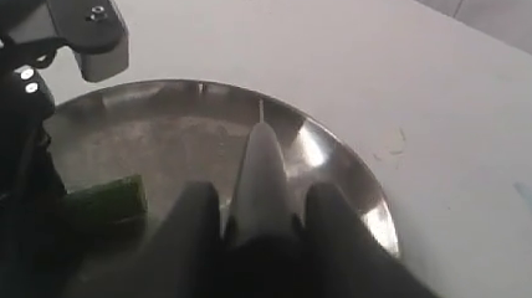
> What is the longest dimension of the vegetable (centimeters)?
about 4.4 cm
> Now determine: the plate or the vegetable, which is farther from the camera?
the plate
